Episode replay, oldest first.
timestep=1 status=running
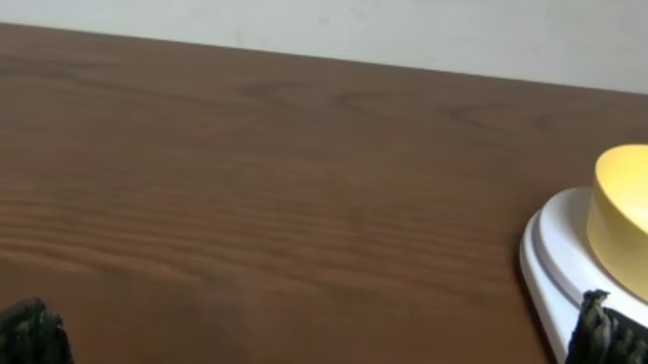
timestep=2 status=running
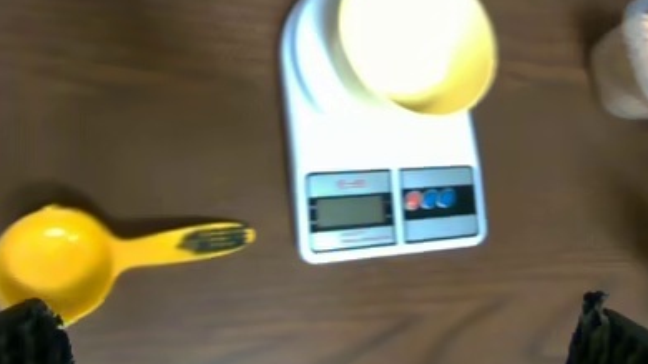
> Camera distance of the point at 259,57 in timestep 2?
~407 mm
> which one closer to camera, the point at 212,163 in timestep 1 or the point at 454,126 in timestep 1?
the point at 212,163 in timestep 1
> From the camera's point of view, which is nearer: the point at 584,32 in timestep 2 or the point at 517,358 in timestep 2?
the point at 517,358 in timestep 2
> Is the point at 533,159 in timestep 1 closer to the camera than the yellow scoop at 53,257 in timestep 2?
no
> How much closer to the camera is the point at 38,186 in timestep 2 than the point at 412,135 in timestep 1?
152 mm
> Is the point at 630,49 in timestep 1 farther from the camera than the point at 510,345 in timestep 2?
yes
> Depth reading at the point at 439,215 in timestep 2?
~412 mm
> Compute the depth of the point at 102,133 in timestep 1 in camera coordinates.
~428 mm
